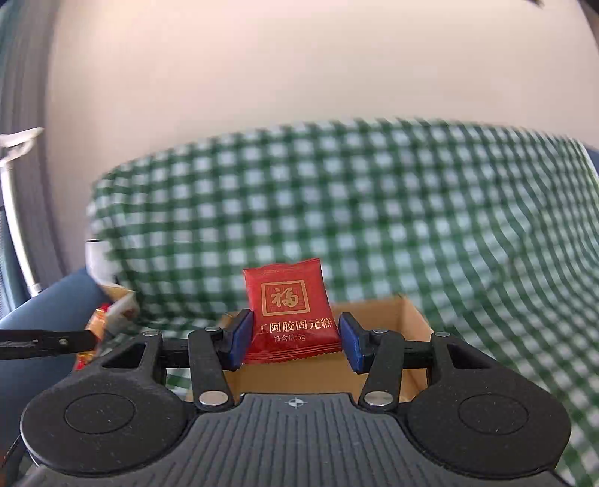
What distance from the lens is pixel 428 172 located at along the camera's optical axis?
56.3cm

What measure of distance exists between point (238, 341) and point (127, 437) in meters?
0.06

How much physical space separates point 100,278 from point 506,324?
91.8cm

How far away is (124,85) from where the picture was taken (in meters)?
0.62

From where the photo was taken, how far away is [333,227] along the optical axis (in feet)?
1.91

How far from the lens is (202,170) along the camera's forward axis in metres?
0.58

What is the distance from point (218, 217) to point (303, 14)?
1.954 ft

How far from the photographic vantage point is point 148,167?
59.4cm

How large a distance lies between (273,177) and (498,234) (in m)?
0.54

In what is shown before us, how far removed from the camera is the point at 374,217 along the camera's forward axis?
57.4cm

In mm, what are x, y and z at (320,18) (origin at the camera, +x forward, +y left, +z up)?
(548, -54, 630)

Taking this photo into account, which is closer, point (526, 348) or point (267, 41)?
point (526, 348)

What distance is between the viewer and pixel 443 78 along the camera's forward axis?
581 millimetres

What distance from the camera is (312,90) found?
61.8 cm

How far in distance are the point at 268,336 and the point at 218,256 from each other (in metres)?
0.50

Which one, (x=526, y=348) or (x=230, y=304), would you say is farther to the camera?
(x=230, y=304)

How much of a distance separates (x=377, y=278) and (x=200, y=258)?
0.38 meters

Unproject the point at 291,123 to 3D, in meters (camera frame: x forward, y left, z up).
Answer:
(0.644, 0.023, 0.325)

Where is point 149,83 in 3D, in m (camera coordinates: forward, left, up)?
(0.620, 0.441, 0.500)

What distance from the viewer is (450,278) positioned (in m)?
0.54

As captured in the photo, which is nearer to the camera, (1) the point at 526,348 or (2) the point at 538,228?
(1) the point at 526,348
